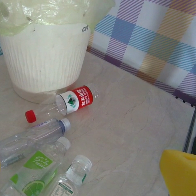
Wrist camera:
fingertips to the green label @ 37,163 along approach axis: 15.3 cm
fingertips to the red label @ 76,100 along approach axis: 33.0 cm
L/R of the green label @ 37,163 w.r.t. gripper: Left
